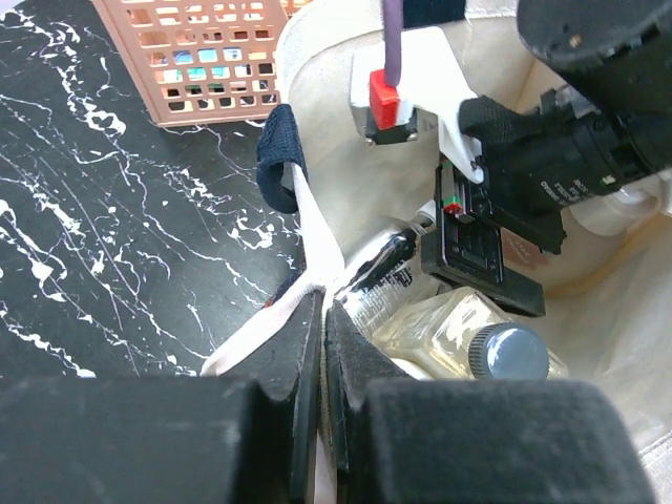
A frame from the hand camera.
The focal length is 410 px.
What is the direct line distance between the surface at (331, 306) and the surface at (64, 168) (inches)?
15.0 in
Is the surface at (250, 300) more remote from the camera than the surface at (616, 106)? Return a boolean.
True
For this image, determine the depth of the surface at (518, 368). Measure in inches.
7.7 in
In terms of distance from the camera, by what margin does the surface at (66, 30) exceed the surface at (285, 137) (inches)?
10.2 in
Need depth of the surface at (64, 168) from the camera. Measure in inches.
15.5 in
